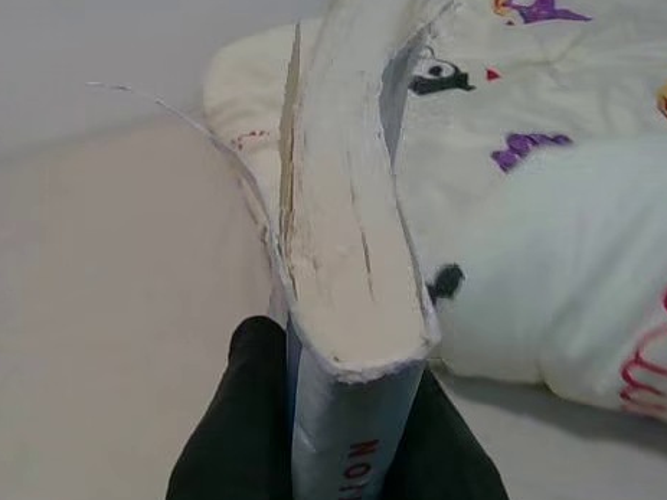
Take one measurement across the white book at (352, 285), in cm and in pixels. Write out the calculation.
Real size ≈ 1.5 cm
Opposite edges: (284, 289), (420, 283)
Apparent size = √((420 − 284)² + (289 − 283)²) = 136 px
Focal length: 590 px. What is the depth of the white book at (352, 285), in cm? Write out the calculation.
Distance from the camera = focal length × real size ÷ apparent size = 590 × 1.5 ÷ 136 = 6.5 cm
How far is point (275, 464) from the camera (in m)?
0.07
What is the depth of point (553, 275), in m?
0.30
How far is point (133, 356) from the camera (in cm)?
45.3
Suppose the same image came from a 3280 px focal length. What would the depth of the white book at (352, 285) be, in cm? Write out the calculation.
Distance from the camera = focal length × real size ÷ apparent size = 3280 × 1.5 ÷ 136 = 36.2 cm
